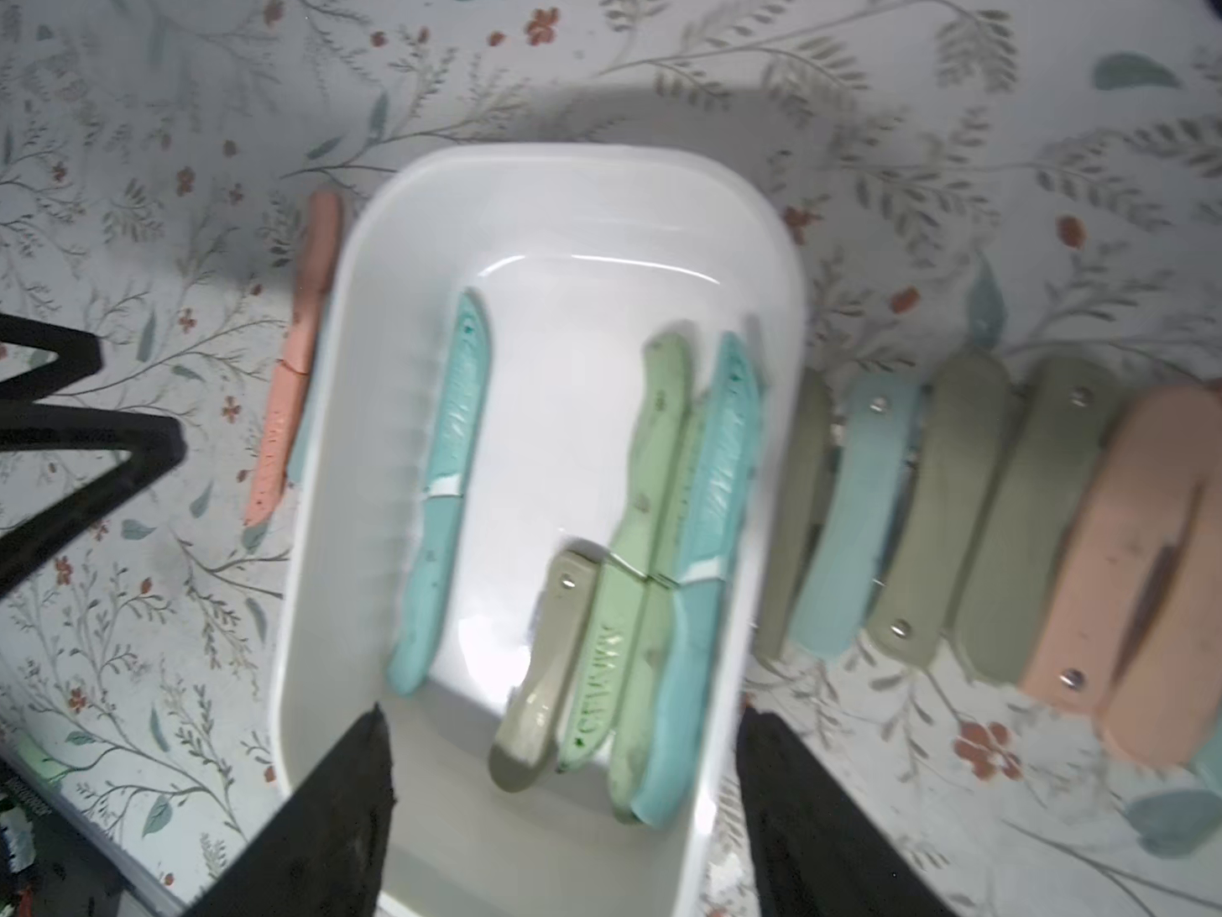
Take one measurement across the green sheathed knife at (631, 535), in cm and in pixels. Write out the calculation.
Real size ≈ 16.6 cm
Edge pixels: (583, 765), (675, 334)
Apparent size = √((675 - 583)² + (765 - 334)²) = 441 px
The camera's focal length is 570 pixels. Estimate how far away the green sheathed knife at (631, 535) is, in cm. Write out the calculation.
Depth = focal length · real size / apparent size = 570 · 16.6 / 441 = 21.5 cm
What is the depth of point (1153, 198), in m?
0.176
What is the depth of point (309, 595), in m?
0.217
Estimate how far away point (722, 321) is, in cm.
21.9
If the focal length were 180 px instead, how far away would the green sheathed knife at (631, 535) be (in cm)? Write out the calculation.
Depth = focal length · real size / apparent size = 180 · 16.6 / 441 = 6.8 cm
